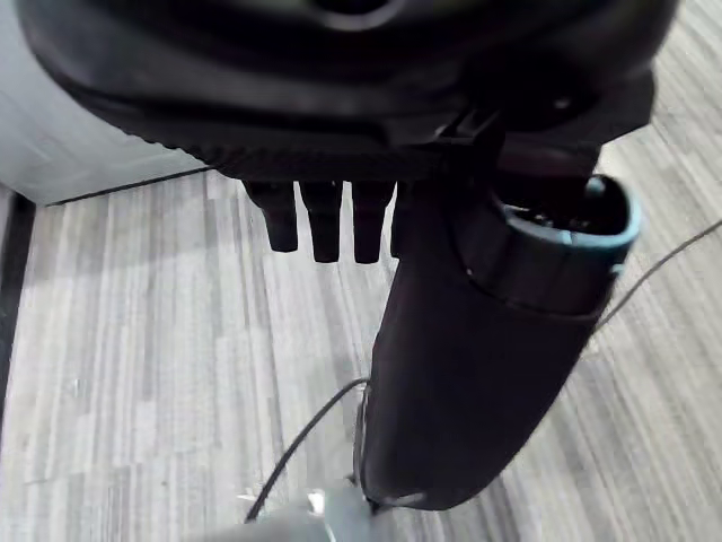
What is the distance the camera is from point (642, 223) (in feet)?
2.076

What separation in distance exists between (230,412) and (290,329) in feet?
0.559

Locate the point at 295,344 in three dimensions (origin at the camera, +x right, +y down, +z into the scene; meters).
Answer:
(-0.145, 0.108, 0.615)

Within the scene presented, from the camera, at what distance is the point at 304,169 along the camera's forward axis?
2.53 inches

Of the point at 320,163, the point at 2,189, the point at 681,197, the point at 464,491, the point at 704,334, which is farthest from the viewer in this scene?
the point at 2,189

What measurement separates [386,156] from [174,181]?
0.893m

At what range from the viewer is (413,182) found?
6.7 centimetres

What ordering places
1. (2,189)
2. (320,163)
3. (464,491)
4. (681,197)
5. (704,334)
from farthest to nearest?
(2,189)
(681,197)
(704,334)
(464,491)
(320,163)

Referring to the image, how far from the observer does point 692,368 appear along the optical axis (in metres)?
0.532

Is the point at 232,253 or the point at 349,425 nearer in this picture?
the point at 349,425

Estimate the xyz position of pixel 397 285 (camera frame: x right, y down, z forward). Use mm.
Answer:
(6, 0, 83)

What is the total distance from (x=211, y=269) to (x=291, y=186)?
662mm

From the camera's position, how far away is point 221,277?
0.688 meters

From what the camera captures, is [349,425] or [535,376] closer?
[535,376]

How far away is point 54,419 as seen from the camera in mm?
618

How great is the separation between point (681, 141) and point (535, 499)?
2.467 feet

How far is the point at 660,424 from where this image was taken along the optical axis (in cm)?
50.9

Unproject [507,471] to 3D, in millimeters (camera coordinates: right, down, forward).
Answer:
(198, 278, 509)

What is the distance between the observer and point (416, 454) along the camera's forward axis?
0.094 meters

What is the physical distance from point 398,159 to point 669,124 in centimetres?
94.9

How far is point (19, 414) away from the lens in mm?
630

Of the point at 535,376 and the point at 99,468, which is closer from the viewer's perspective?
the point at 535,376

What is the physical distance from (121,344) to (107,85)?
778 millimetres
